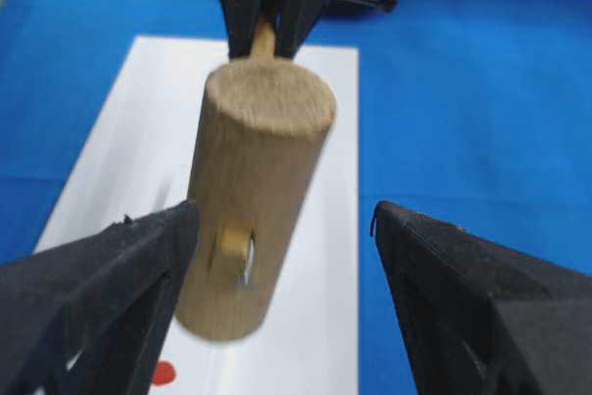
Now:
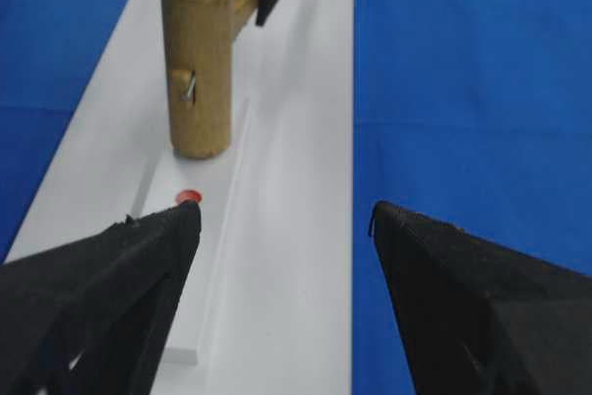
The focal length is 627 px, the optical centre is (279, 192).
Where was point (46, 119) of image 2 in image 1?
[39, 189]
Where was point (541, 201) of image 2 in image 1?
hidden
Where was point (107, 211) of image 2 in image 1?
hidden
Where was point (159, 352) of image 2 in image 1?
on the gripper
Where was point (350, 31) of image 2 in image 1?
[355, 91]
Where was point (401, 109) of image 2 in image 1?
[409, 177]
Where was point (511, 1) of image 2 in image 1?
[520, 58]
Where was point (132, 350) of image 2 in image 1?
on the gripper
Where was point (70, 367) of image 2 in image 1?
on the gripper
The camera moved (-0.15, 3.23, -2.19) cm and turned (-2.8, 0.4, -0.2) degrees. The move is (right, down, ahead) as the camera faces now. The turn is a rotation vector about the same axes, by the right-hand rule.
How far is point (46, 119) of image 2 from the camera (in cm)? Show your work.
Same point in image 1: (39, 189)
Lens distortion: small
With the camera's turn undone = (39, 189) rotated by (2.8, -0.4, 0.2) degrees = (34, 157)
Shift in y = 157 − 119 = 38 px
Pixels from centre = 157 − 192 = -35 px
Depth = (focal length × move down − pixels from centre × move ahead) ÷ shift = (627 × 3.23 − (-35) × (-2.19)) ÷ 38 = (2025.21 − 76.65) ÷ 38 = 1948.56 ÷ 38 = 51.3 cm
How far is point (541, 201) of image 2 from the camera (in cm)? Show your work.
Same point in image 1: hidden, so can't triangulate
Depth by eye ≈ 45.2 cm
